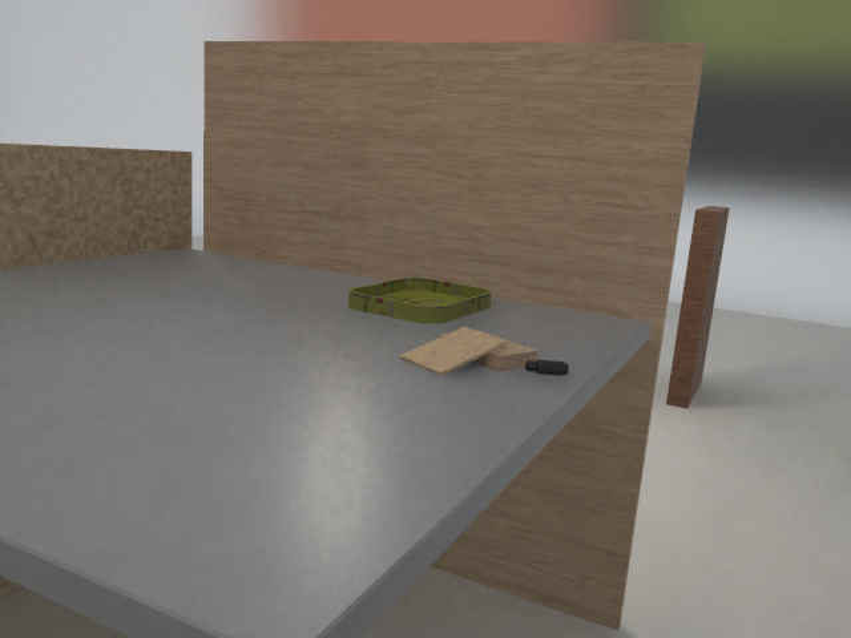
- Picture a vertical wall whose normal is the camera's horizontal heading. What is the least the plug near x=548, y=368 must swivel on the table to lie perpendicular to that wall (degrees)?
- ~88 degrees
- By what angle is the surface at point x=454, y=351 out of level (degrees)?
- ~14 degrees
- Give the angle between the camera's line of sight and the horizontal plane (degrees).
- ~13 degrees
